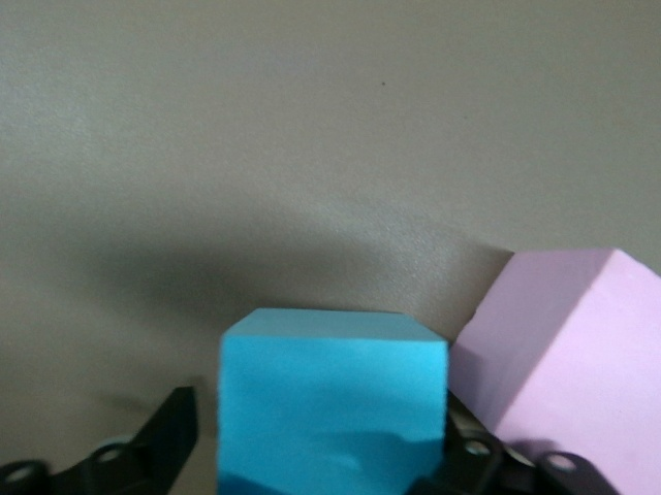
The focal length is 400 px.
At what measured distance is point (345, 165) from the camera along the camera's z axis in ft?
0.55

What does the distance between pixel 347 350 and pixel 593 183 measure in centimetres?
13.7

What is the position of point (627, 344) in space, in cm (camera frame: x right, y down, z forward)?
(8.2, 2.7, 11.1)

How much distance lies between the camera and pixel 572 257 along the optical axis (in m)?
0.13

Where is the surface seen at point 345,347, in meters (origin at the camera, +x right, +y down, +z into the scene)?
(0.003, 0.026, 0.104)

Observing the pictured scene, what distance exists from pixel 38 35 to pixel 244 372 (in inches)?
6.63

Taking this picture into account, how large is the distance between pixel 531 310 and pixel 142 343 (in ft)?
0.48

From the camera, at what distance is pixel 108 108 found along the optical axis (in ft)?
0.54

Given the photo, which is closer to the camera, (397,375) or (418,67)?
(397,375)

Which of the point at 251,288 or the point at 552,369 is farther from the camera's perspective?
the point at 251,288

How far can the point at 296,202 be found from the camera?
16.5cm

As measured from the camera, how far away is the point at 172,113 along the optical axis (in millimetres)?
165

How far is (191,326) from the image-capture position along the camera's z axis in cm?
16.1

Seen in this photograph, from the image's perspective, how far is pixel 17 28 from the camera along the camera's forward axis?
0.16 metres

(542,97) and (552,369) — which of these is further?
(542,97)

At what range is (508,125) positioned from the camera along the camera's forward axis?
0.17m

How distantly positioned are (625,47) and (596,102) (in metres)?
0.03

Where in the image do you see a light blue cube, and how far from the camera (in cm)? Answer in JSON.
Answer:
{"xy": [332, 402], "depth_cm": 10.3}
